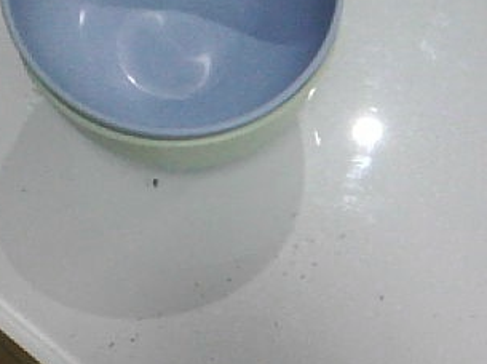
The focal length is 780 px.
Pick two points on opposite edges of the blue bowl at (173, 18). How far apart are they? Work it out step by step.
Actual size ≈ 13.0 cm
Edge pixels: (7, 19), (336, 19)
Apparent size = 336 − 7 = 329 px
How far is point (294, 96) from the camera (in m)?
0.304
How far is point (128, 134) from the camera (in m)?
0.303
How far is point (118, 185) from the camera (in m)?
0.360
